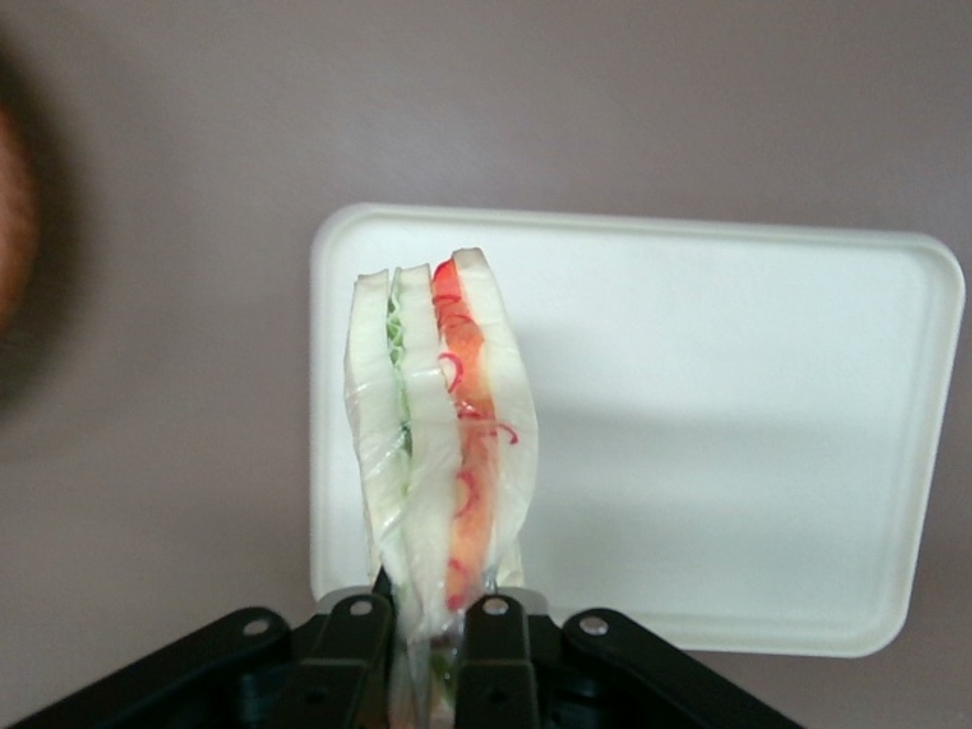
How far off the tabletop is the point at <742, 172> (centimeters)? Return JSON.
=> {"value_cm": 0.0}
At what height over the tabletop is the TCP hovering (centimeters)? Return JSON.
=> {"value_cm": 20.3}
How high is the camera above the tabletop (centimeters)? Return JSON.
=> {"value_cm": 35.6}
